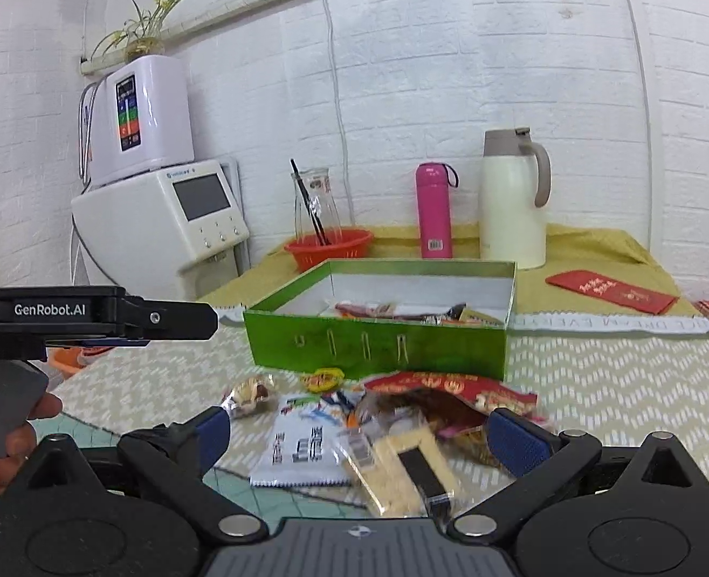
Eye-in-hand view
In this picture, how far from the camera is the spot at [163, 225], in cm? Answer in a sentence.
The estimated depth of the spot at [163, 225] from the camera is 79.9 cm.

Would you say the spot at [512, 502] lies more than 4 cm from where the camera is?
Yes.

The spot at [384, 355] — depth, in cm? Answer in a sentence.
Measured from the camera, the spot at [384, 355] is 37.2 cm away.

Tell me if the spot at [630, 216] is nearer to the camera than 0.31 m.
No.

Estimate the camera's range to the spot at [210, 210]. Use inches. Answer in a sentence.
Along the camera's viewing axis, the spot at [210, 210] is 34.6 in out.

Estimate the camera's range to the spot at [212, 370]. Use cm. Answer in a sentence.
The camera is separated from the spot at [212, 370] by 45.6 cm.

